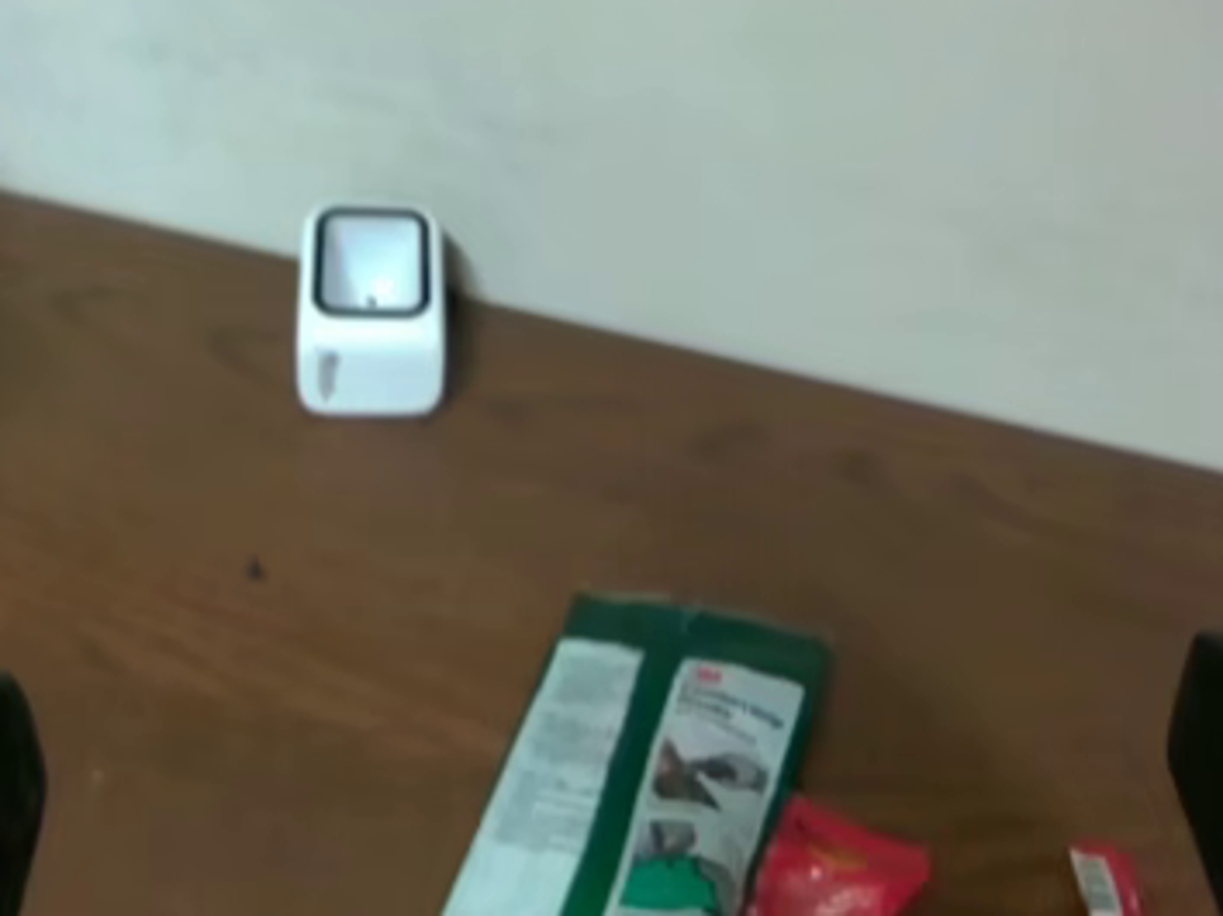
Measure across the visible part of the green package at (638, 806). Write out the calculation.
Actual span ≈ 13.0 cm
Opposite edges: (504, 757), (766, 854)
Apparent span = √((766 - 504)² + (854 - 757)²) = 279 px
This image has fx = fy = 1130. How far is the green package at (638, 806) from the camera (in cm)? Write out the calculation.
Depth = focal length · actual span / apparent span = 1130 · 13.0 / 279 = 52.7 cm
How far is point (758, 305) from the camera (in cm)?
76.8
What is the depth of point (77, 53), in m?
0.768
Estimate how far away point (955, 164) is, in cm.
67.3
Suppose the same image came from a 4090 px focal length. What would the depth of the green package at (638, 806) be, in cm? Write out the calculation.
Depth = focal length · actual span / apparent span = 4090 · 13.0 / 279 = 190.6 cm
